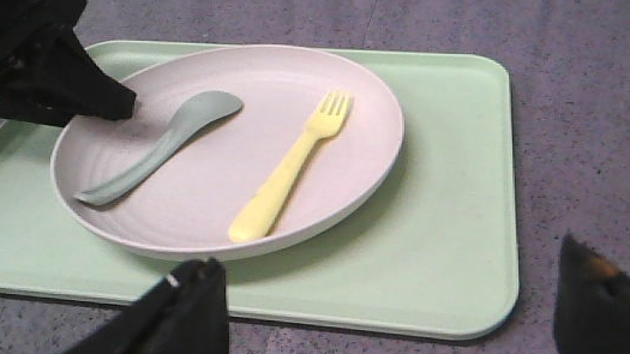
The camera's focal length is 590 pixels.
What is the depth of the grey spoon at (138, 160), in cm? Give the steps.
Actual span ≈ 13.0 cm
Edge pixels: (84, 202), (228, 93)
Apparent span = √((228 - 84)² + (202 - 93)²) = 181 px
Depth = focal length × actual span / apparent span = 590 × 13.0 / 181 = 42.4 cm
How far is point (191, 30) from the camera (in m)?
0.569
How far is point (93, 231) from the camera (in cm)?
33.1
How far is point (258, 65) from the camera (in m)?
0.479
